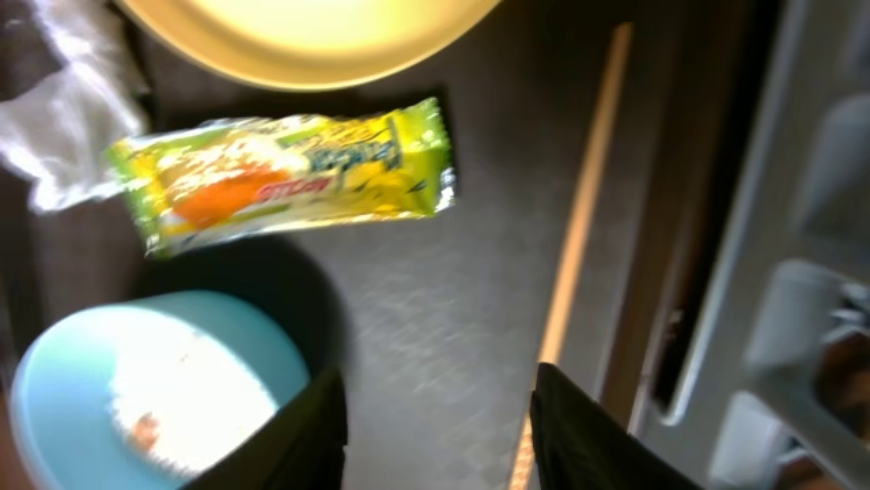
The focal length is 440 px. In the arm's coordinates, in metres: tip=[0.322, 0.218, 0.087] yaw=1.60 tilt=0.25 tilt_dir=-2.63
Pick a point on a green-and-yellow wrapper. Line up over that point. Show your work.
Green-and-yellow wrapper: at (231, 178)
Going straight down, the gripper lands at: (458, 279)
Error right in the picture ≈ -0.092 m
Error up in the picture ≈ 0.043 m
Picture right, in the arm's axes = (cos(yaw), sin(yaw)) = (cos(1.60), sin(1.60)) = (-0.029, 1.000)
Picture up, in the arm's axes = (-sin(yaw), cos(yaw)) = (-1.000, -0.029)
Move = error right × picture right + error up × picture up = -0.092 × (-0.029, 1.000) + 0.043 × (-1.000, -0.029) = (-0.040, -0.093) m
Goal = tip + move = (0.322, 0.218) + (-0.040, -0.093) = (0.282, 0.125) m
Distance to move = √((-0.040)² + (-0.093)²) = 0.101 m
Lined up already (within 0.02 m)? 0.101 ≥ 0.02, so no
